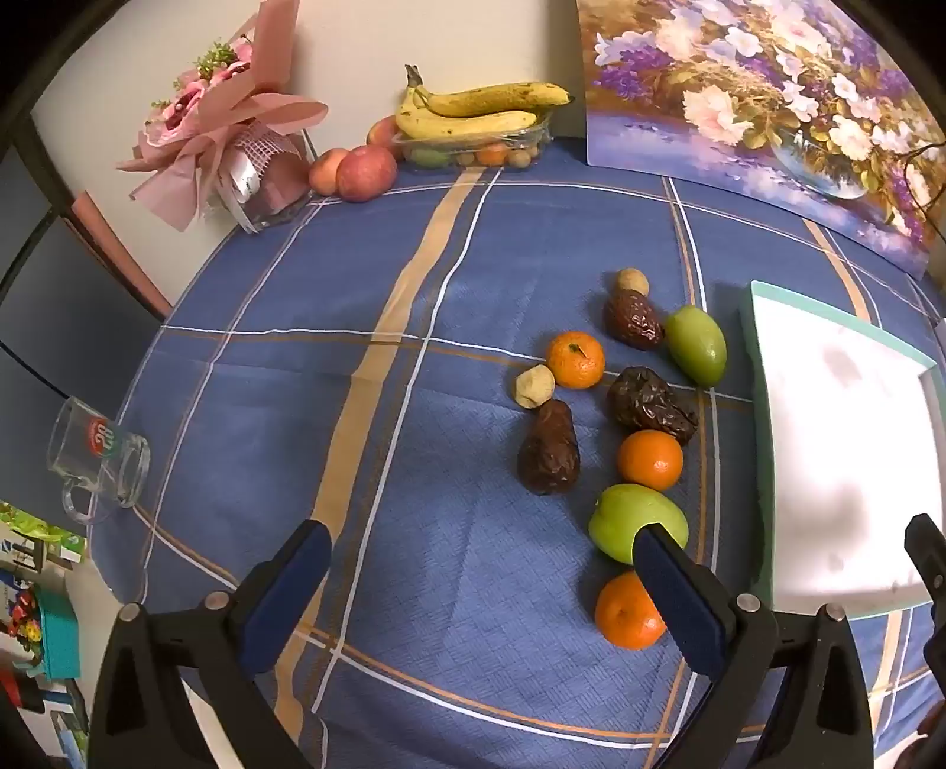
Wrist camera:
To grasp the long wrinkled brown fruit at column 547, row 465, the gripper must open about 1.2 in.
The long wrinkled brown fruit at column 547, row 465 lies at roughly 6.7 in from the camera.
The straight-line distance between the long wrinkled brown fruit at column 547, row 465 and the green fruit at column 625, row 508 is 1.7 in.
